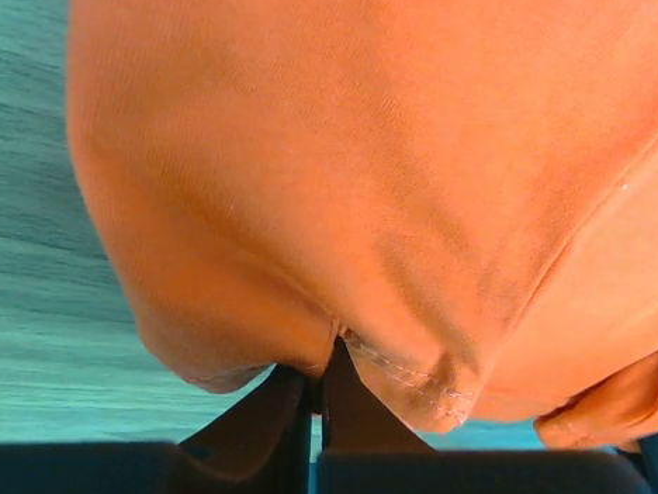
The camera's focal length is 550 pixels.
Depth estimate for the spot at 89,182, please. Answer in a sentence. The z-distance from the camera to the spot at 89,182 is 0.096 metres.
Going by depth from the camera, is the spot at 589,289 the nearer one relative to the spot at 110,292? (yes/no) No.
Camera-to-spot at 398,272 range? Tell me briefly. The spot at 398,272 is at a depth of 0.128 metres.
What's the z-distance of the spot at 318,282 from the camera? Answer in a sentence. From the lens, the spot at 318,282 is about 0.123 metres away.
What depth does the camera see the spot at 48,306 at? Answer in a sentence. Relative to the camera, the spot at 48,306 sits at a depth of 0.120 metres.
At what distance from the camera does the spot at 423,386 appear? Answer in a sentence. The spot at 423,386 lies at roughly 0.158 metres from the camera.
